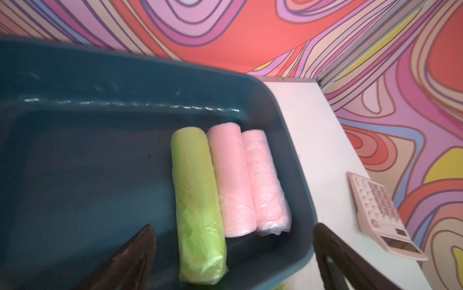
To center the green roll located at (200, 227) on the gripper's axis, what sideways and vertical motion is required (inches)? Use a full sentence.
To line the gripper up with the green roll located at (200, 227) in its own frame, it should move 1.3 in left and 2.4 in down.

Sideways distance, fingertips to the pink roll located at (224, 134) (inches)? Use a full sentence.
Centering the tool tip on the pink roll located at (224, 134) calls for a sideways translation of 0.4 in left.

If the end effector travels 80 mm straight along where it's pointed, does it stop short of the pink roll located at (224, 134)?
yes

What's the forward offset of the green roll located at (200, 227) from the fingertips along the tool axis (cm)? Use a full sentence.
Along the tool axis, the green roll located at (200, 227) sits beyond the tool tip by 5.0 cm.

